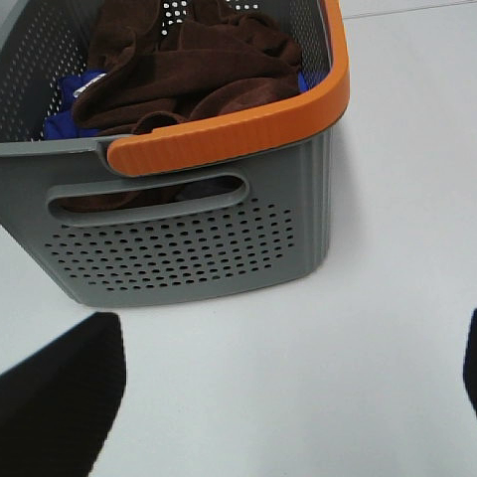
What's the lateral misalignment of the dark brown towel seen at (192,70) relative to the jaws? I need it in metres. Estimate: 0.083 metres left.
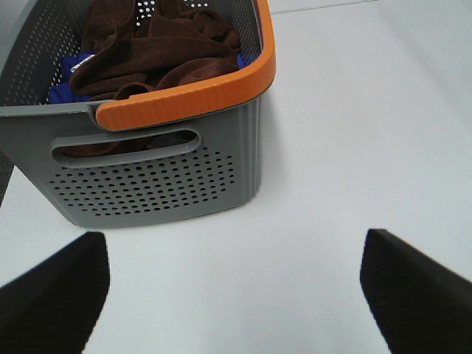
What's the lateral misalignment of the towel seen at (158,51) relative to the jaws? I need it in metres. Estimate: 0.083 metres left.
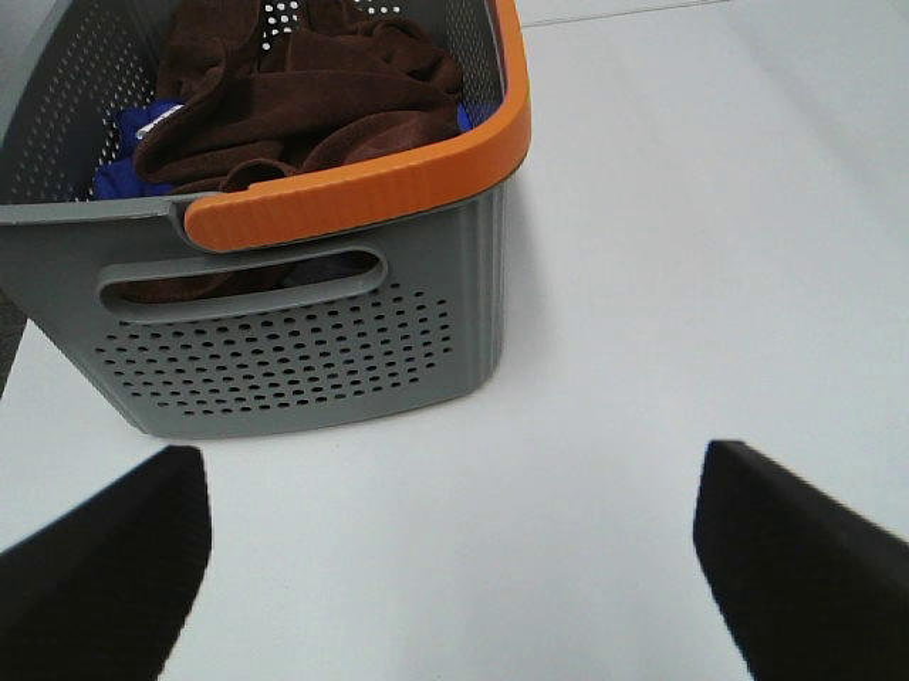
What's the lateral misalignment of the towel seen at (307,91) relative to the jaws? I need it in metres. Estimate: 0.083 metres left.
